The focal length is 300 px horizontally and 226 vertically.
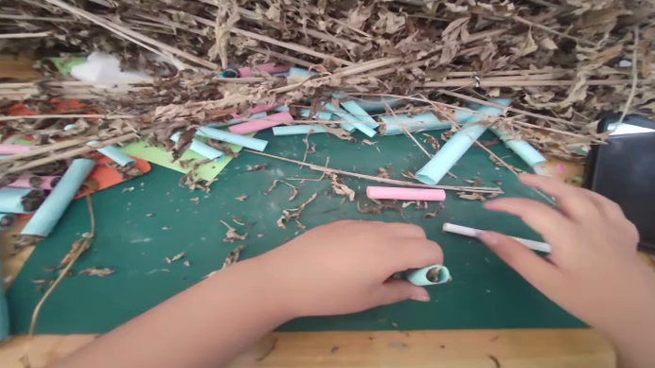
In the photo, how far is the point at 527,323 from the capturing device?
0.246 metres

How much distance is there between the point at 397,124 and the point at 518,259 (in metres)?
0.184

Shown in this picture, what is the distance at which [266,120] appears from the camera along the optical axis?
12.19 inches

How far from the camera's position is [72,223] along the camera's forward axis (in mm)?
263

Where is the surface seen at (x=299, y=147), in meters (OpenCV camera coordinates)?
(-0.029, -0.051, 0.310)

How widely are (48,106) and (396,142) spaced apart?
348mm

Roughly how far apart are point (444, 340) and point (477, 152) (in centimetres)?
22.4

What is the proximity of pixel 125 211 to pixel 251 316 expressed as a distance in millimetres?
174

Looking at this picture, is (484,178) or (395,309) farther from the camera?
(484,178)

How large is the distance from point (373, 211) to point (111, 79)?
1.082 feet

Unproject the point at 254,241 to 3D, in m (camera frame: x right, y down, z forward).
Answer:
(-0.060, 0.061, 0.259)

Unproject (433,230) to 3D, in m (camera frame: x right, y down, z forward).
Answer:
(0.094, 0.053, 0.275)

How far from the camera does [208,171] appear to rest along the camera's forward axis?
29.1cm

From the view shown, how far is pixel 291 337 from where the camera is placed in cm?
23.4

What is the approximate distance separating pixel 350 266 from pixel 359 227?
0.035 m

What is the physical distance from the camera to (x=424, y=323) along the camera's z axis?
0.242 m

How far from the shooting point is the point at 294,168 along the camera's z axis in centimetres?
29.9

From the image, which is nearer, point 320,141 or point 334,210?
point 334,210

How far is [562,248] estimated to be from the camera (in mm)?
191

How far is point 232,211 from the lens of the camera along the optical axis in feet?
0.899
